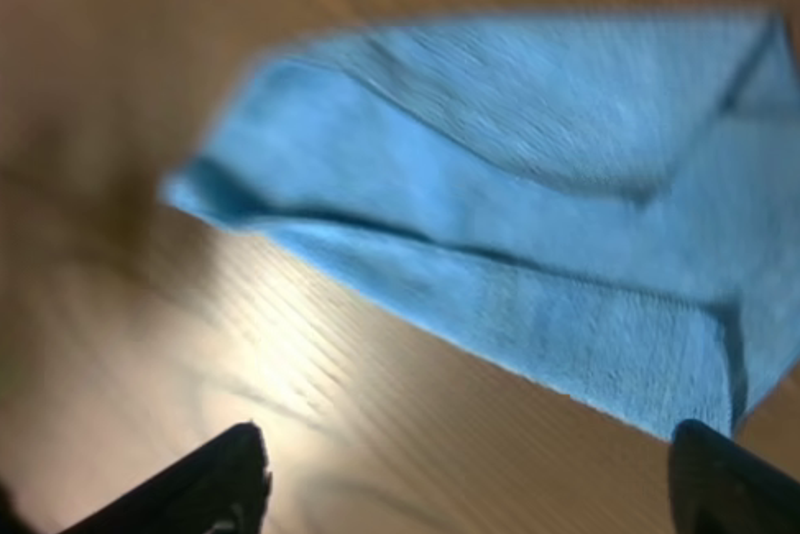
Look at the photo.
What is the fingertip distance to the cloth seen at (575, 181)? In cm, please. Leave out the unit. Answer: 19.6
